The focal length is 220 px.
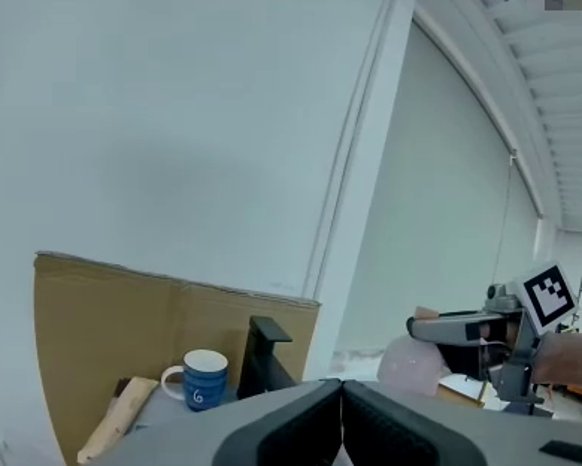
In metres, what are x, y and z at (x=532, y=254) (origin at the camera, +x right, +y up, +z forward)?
(3.375, -0.169, 2.078)

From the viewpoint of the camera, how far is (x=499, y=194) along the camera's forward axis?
1414mm

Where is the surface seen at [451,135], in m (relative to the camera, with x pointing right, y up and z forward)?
(0.904, 0.619, 1.089)

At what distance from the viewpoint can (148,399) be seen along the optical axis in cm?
31.3

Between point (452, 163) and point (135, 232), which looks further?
point (452, 163)

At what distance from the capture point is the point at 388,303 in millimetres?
897

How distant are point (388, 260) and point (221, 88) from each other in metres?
0.830

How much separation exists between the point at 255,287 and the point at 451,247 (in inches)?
45.77

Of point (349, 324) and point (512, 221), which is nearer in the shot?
point (349, 324)

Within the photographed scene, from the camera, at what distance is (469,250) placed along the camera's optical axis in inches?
46.88

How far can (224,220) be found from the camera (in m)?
0.481

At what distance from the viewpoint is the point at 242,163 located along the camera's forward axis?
494mm

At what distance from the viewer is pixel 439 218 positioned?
1037 mm

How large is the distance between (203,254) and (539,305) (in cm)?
53.8

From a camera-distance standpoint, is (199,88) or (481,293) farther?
(481,293)

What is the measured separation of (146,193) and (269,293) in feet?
1.064

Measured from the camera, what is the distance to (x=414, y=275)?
37.84 inches

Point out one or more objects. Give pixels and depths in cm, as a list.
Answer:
- bottle (406, 366): 20.8 cm
